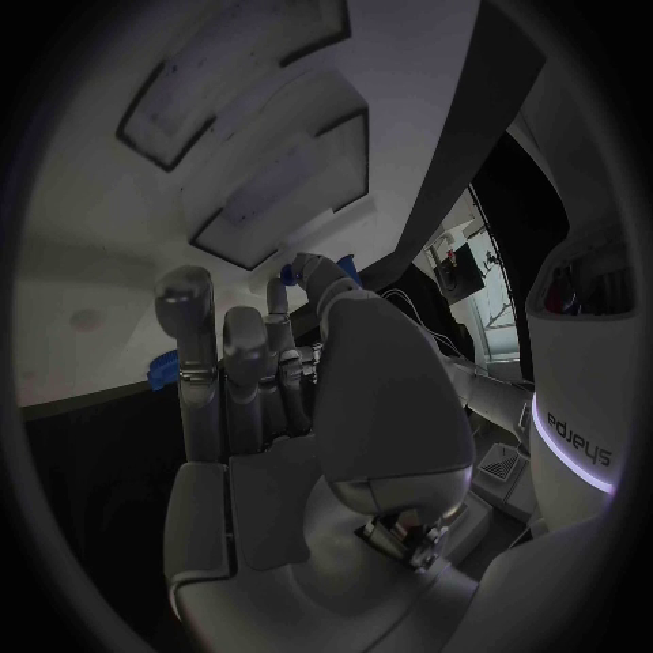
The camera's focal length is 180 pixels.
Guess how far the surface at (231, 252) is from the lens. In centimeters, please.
7.2 centimeters
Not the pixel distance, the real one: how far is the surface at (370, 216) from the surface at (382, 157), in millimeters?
43 millimeters
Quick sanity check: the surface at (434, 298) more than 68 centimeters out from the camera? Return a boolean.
true
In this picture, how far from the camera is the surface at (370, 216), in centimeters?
12.3 centimeters
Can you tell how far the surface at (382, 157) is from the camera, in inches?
3.2 inches
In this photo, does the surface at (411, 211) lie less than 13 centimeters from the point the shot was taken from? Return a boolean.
false
